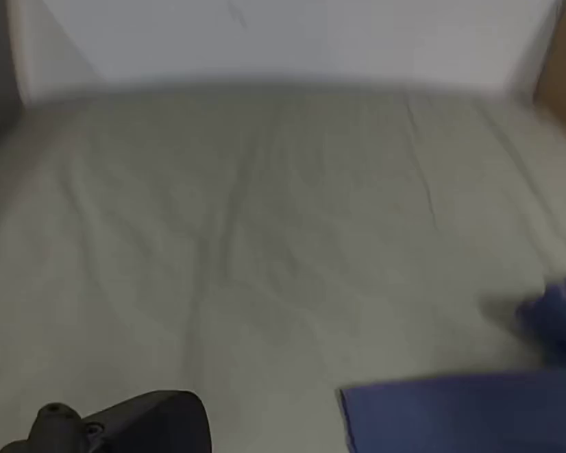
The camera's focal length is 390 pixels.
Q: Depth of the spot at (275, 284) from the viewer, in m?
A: 0.388 m.
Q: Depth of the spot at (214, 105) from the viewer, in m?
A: 0.693 m.
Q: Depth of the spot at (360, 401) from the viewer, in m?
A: 0.287 m.
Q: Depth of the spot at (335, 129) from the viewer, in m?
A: 0.629 m.
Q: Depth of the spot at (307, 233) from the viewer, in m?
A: 0.443 m.
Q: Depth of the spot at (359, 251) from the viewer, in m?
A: 0.420 m.
